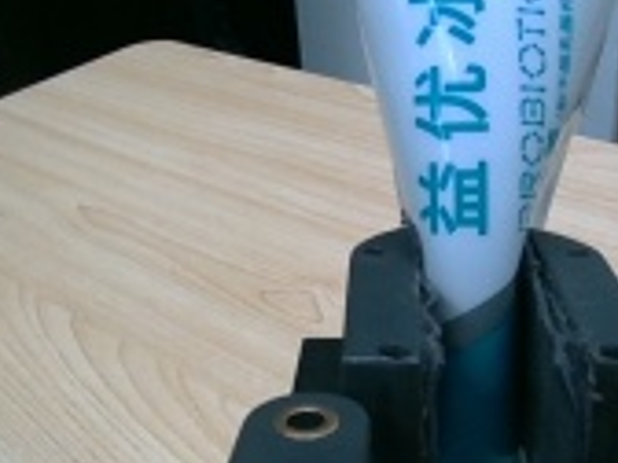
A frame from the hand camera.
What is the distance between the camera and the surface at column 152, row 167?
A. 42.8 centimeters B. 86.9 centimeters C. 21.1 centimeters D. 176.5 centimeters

A

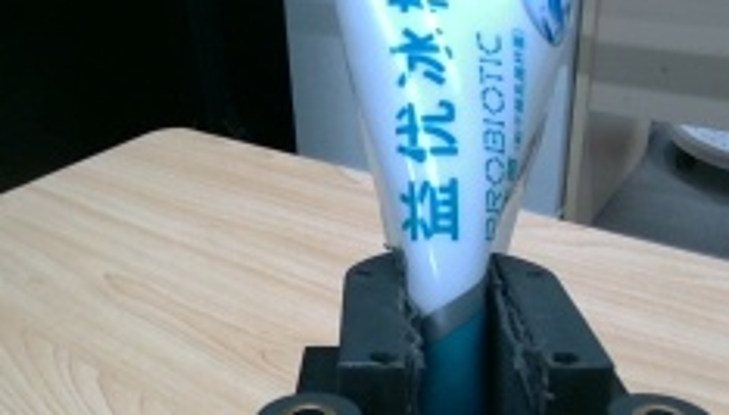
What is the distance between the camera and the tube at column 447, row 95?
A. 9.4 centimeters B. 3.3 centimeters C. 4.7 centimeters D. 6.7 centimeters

A

